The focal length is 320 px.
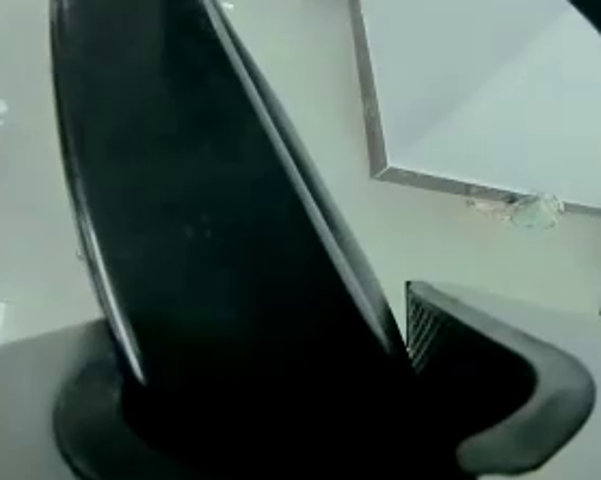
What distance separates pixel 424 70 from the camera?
81.5cm

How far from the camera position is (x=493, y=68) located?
58.6cm

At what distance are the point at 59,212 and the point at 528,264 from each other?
1546 millimetres

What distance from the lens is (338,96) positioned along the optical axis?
3.460ft

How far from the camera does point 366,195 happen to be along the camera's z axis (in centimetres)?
99.2

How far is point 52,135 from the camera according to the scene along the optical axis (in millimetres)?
703

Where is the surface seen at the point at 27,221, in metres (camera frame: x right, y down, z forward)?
(-0.625, 0.001, 0.655)

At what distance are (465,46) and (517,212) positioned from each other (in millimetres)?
843

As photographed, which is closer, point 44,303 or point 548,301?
point 44,303

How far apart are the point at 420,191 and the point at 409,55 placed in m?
0.464

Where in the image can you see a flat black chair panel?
[178, 187]

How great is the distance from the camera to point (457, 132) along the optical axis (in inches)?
32.27

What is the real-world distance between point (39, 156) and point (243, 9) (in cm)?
85.9

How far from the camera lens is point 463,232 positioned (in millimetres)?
1102

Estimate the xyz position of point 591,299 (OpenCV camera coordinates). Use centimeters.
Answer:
(134.4, 38.4, 128.7)

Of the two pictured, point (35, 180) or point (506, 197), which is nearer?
point (35, 180)

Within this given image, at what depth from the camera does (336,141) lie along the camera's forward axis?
100.3cm

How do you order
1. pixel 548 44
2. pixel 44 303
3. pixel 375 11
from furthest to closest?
pixel 375 11 → pixel 44 303 → pixel 548 44
